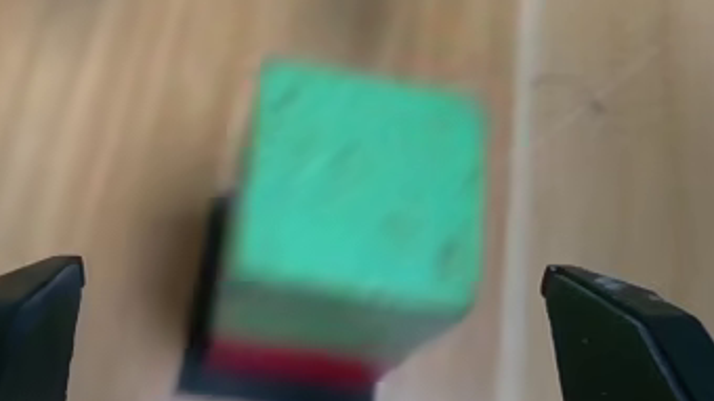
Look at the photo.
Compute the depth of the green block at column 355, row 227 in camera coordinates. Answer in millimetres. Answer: about 140 millimetres
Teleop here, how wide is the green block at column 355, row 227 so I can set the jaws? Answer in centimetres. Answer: about 4.3 centimetres
